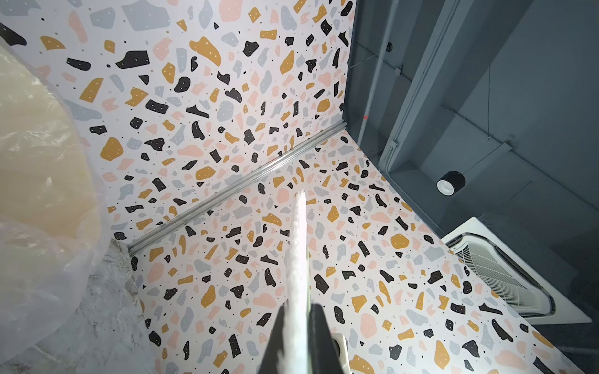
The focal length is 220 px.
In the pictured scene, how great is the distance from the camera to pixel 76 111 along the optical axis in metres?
0.435

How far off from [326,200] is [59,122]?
0.717m

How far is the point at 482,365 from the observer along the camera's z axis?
22.90 inches

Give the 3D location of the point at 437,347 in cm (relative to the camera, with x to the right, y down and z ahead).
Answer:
(39.1, 42.5, 60.3)

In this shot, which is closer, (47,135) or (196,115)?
(47,135)

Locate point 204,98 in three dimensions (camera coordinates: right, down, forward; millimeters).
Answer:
(-243, -211, 560)

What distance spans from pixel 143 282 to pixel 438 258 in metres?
0.987

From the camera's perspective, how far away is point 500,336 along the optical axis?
24.13 inches

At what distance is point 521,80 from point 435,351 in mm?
2075

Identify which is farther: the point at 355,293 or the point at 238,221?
the point at 238,221

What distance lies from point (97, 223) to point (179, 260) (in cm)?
63.2

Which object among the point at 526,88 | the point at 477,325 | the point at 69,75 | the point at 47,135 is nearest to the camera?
the point at 47,135

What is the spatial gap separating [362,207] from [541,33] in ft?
6.156

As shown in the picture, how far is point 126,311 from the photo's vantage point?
54.4 cm

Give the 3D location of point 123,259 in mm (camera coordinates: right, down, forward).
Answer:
(-530, 204, 639)

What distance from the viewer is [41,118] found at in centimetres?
21.7

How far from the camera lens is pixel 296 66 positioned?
65.5 cm

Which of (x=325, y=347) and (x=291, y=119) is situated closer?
(x=325, y=347)

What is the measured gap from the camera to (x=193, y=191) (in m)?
0.753

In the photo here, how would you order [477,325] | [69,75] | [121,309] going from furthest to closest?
[477,325] > [121,309] > [69,75]

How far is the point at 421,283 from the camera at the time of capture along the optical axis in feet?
2.254

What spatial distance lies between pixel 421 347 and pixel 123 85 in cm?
95.5

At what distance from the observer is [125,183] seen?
1.943 ft
